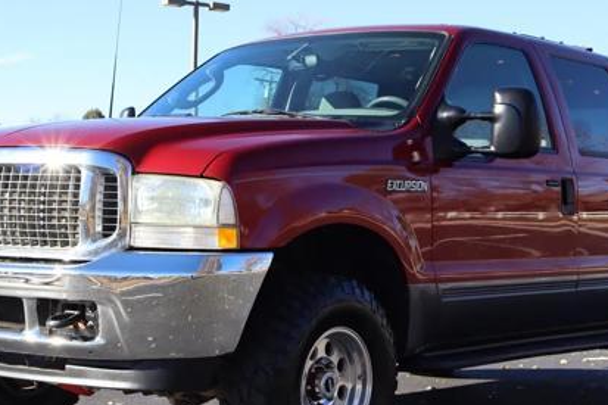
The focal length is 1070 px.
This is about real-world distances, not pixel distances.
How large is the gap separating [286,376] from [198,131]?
1.04 m

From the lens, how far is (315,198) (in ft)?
14.2

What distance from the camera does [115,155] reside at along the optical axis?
4068 millimetres

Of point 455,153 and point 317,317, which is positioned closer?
point 317,317

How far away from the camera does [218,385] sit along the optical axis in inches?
166

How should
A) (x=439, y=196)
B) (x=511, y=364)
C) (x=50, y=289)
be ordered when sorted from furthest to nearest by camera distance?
(x=511, y=364)
(x=439, y=196)
(x=50, y=289)

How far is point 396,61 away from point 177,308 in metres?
2.09

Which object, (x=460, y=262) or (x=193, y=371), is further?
(x=460, y=262)

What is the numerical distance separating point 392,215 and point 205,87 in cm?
175

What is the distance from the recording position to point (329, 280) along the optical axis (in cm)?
443

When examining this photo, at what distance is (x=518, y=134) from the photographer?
4.92 metres

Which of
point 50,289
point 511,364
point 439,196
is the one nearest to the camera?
point 50,289

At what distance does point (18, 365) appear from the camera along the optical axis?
4.21 meters

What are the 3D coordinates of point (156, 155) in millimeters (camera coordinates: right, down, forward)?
(-561, -180, 4093)

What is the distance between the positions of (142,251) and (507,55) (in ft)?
8.79

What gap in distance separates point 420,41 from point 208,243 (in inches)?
80.4

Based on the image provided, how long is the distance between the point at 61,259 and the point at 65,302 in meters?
0.17

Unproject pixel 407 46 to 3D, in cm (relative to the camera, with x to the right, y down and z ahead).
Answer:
(53, -81, 552)

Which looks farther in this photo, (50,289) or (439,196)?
(439,196)

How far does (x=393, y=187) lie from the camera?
4721mm

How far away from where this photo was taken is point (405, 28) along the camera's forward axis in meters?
5.70

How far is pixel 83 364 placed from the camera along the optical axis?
13.3 feet

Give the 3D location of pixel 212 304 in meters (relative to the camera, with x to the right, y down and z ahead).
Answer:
(-0.34, 0.38, 3.97)
